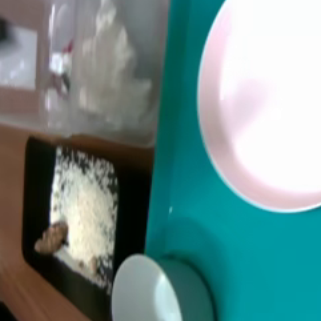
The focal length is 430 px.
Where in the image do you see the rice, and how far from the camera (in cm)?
(83,211), 60.8 cm

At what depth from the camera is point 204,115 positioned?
380 mm

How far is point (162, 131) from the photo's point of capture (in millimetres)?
441

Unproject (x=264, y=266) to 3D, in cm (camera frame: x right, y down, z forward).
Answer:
(8.4, 8.7, 34.0)

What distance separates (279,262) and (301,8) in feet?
0.63

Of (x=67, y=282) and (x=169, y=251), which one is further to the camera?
(x=67, y=282)

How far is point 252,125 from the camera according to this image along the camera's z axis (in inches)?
13.73

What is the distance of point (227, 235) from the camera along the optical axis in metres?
0.38

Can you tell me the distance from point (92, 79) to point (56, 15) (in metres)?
0.23

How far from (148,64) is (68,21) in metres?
0.22

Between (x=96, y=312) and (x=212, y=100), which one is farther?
(x=96, y=312)

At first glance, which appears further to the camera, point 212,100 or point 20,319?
point 20,319

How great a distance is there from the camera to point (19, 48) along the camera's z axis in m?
0.67

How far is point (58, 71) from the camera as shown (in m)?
0.59

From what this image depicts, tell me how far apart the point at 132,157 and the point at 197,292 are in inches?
7.14

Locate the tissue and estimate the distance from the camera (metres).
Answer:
(113, 63), 0.457 metres

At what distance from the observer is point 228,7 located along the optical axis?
1.204 ft

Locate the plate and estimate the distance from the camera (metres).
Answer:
(302,78), 0.309 metres

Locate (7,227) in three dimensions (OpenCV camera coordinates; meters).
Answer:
(-0.284, 0.129, 0.889)

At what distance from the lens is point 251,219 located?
1.158 feet
